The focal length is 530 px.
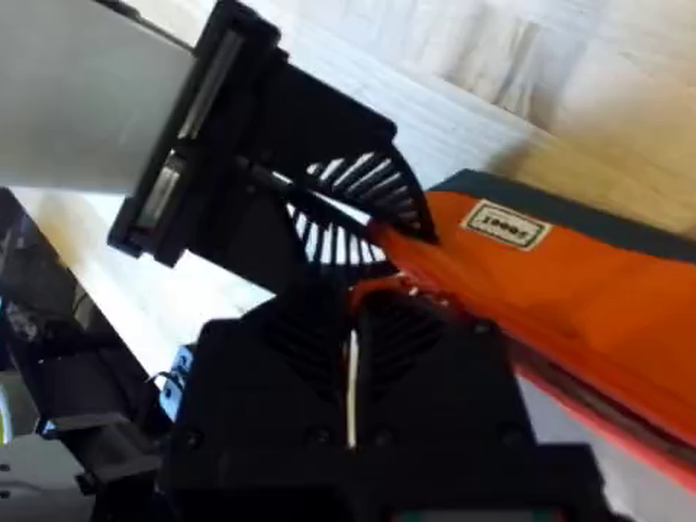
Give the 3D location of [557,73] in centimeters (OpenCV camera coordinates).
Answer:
(11.2, -10.0, 28.2)

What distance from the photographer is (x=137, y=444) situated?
0.325m

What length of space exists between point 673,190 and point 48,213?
63.2cm

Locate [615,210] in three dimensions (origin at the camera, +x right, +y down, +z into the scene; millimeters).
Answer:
(134, -25, 266)

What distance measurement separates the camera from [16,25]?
140 millimetres

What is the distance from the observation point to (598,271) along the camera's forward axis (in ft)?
0.725

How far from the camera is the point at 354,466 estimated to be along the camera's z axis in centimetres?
10.1

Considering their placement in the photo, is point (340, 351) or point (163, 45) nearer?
point (340, 351)

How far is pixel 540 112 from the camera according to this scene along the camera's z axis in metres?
0.288

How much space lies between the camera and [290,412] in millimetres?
117

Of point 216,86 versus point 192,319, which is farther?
point 192,319

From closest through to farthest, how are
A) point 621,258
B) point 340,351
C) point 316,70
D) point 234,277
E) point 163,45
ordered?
point 340,351, point 163,45, point 621,258, point 316,70, point 234,277

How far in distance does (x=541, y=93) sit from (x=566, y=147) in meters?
0.033

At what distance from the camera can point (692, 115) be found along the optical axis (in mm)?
247

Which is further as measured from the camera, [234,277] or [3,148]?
[234,277]

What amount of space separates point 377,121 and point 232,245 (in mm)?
78

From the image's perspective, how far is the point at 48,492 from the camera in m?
0.261

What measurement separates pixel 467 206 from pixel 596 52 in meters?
0.104

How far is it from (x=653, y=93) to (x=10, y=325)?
0.645 metres

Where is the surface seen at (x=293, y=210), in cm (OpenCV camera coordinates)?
(-2.4, -2.2, 23.5)

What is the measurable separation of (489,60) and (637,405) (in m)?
0.211

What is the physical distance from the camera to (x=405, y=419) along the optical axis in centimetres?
11.7

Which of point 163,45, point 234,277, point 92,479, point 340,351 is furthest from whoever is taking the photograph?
point 234,277
